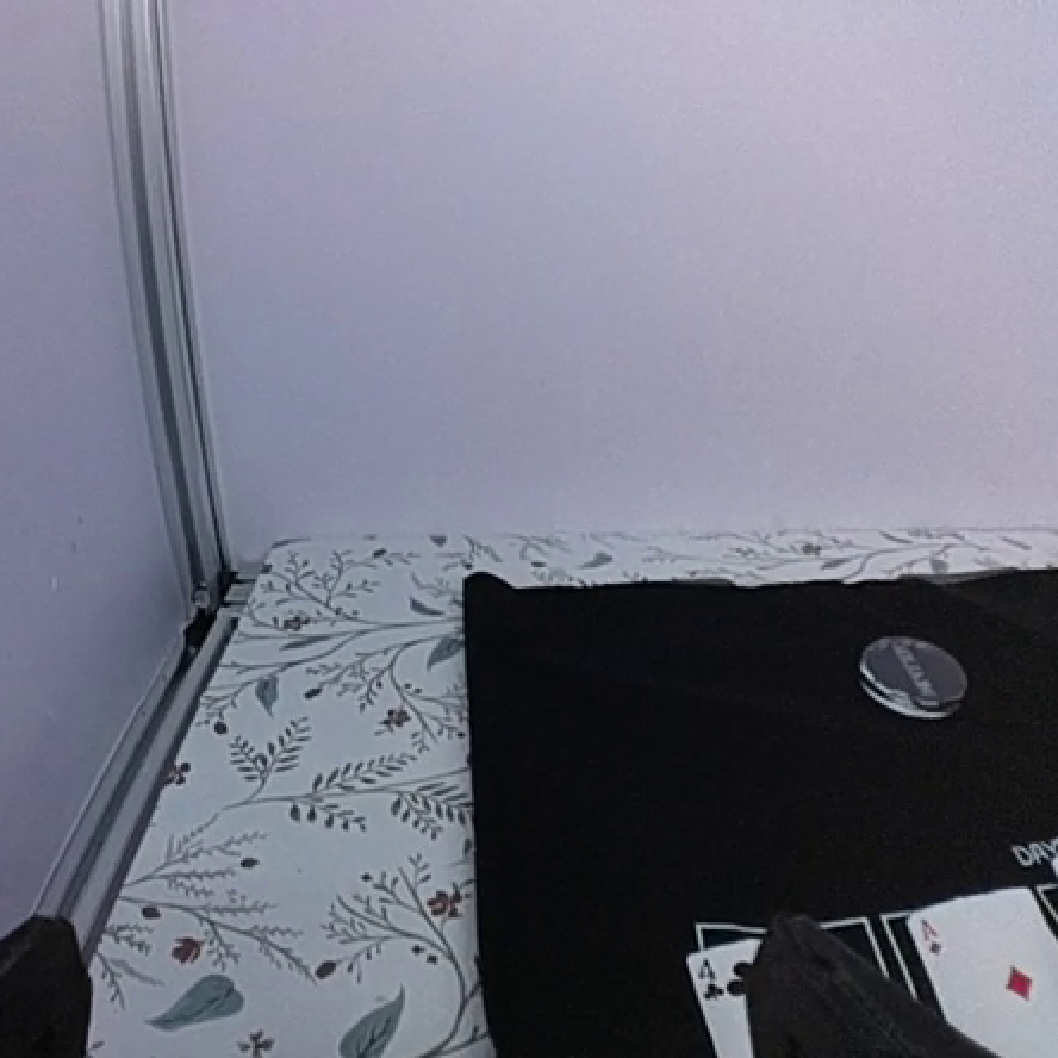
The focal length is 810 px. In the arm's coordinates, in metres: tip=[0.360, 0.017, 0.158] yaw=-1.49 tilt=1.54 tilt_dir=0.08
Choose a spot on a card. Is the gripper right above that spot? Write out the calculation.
Card: at (997, 966)
Spot straight below the gripper: below the picture
Error right in the picture ≈ 0.200 m
Error up in the picture ≈ 0.064 m
Picture right, in the arm's axes = (cos(yaw), sin(yaw)) = (cos(-1.49), sin(-1.49)) = (0.081, -0.997)
Picture up, in the arm's axes = (-sin(yaw), cos(yaw)) = (0.997, 0.081)
Move = error right × picture right + error up × picture up = 0.200 × (0.081, -0.997) + 0.064 × (0.997, 0.081) = (0.080, -0.194) m
Goal = tip + move = (0.360, 0.017) + (0.080, -0.194) = (0.440, -0.177) m
Length of the move = √(0.080² + (-0.194)²) = 0.210 m
Lined up (within 0.02 m)? 0.210 ≥ 0.02, so no
